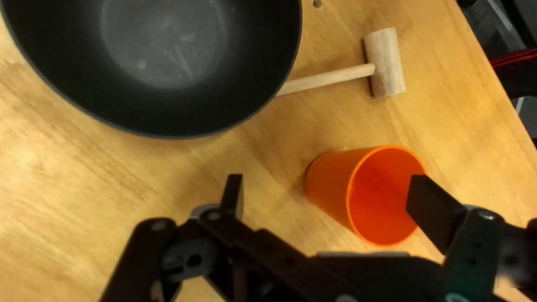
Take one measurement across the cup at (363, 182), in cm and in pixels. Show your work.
Physical size ≈ 6.6 cm
Endpoints: (356, 233), (369, 147)
Size in the image = √((369 - 356)² + (233 - 147)²) = 87 px
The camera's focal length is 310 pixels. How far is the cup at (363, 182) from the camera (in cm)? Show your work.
Depth = focal length · physical size / size in the image = 310 · 6.6 / 87 = 23.5 cm
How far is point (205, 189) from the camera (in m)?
0.260
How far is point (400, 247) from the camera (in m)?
0.343
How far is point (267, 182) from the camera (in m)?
0.280
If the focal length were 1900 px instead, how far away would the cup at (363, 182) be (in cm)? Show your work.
Depth = focal length · physical size / size in the image = 1900 · 6.6 / 87 = 144.1 cm
